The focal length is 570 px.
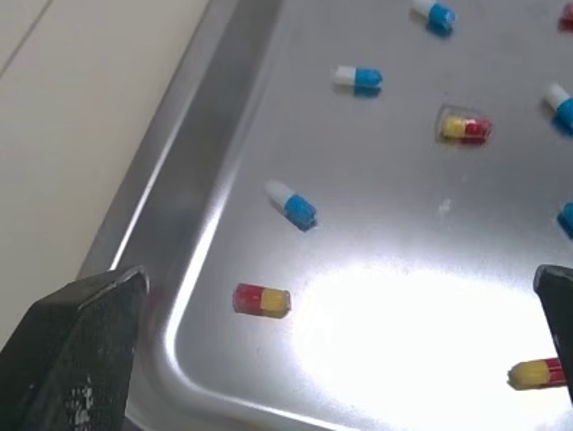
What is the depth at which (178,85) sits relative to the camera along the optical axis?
223 mm

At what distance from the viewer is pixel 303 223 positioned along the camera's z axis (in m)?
0.213

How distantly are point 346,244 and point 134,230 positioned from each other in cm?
7.6

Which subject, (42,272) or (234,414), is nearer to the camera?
(234,414)

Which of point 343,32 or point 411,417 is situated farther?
point 343,32

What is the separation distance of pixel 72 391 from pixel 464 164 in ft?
0.615

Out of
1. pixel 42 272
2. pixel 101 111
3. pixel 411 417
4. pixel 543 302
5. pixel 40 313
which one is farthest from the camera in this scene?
pixel 101 111

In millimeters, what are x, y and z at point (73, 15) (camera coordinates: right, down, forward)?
(-107, -101, 290)

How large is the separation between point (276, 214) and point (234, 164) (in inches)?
1.18

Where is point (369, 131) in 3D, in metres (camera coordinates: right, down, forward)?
(0.035, -0.035, 0.235)

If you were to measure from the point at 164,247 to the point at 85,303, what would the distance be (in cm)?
13.4

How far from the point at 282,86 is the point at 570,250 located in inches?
5.30

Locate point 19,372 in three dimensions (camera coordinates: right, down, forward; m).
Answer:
(-0.030, 0.018, 0.064)

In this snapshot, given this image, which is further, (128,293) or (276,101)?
(276,101)

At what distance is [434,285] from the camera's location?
19.9 cm

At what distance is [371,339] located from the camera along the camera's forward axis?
191 mm

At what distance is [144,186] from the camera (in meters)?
0.202

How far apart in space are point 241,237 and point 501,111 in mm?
120

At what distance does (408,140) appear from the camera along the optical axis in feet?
0.758

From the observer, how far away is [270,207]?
22.1 centimetres

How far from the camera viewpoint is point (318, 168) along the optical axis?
0.228 m

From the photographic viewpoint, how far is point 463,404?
0.583 feet

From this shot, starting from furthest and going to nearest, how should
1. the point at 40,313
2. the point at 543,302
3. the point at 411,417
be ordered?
the point at 411,417, the point at 543,302, the point at 40,313
